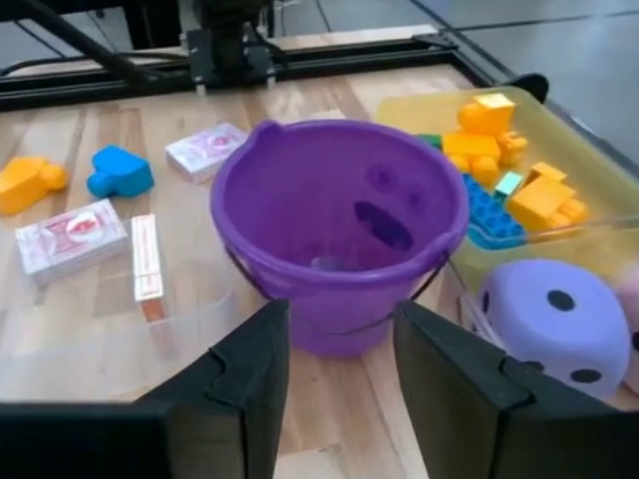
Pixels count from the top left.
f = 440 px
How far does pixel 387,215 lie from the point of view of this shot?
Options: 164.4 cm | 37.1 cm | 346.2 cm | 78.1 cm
37.1 cm
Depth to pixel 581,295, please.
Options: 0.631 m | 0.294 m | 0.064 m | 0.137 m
0.294 m
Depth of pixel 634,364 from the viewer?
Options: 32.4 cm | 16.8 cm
32.4 cm
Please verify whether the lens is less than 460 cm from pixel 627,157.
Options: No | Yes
Yes
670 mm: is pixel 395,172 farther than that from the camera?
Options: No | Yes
No
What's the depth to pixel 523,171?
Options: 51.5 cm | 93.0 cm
51.5 cm
